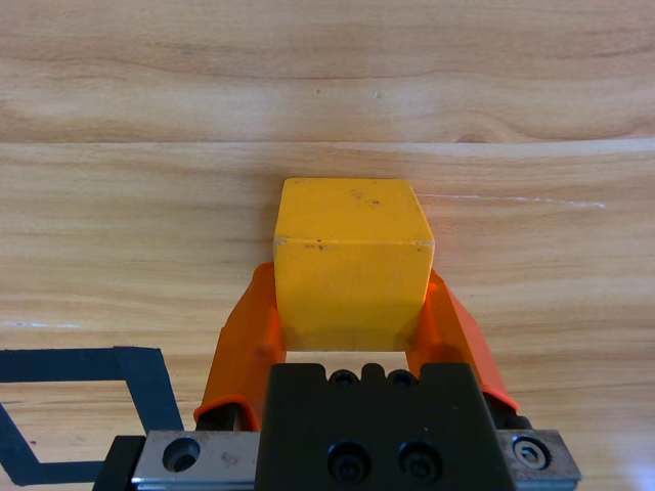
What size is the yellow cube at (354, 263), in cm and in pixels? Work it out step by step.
Physical size ≈ 5.3 cm
Endpoints: (354, 179), (354, 350)
Apparent size = 350 - 179 = 171 px
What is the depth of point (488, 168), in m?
0.129
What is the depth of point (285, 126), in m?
0.121
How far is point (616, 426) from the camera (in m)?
0.205
